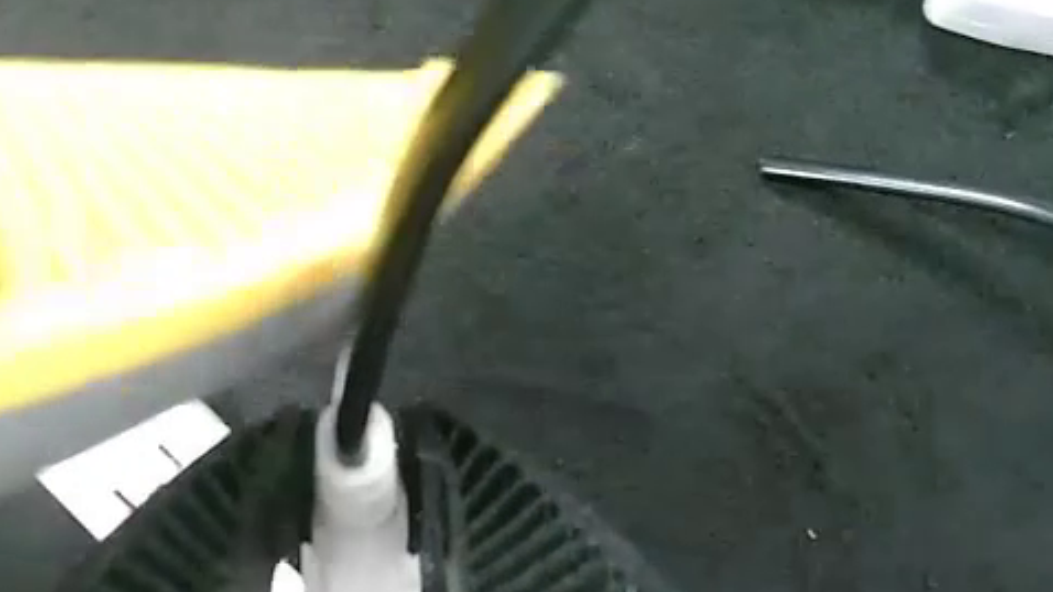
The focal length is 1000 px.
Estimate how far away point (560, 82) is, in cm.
22.0
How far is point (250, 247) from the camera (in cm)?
7.0
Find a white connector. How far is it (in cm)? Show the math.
Position in the image: (362, 575)
Edge pixels: (311, 522), (408, 522)
Size in pixels = 408 − 311 = 97 px
True size ≈ 1.2 cm
Distance = focal length × true size / size in pixels = 1000 × 1.2 / 97 = 12.4 cm
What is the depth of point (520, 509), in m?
0.11
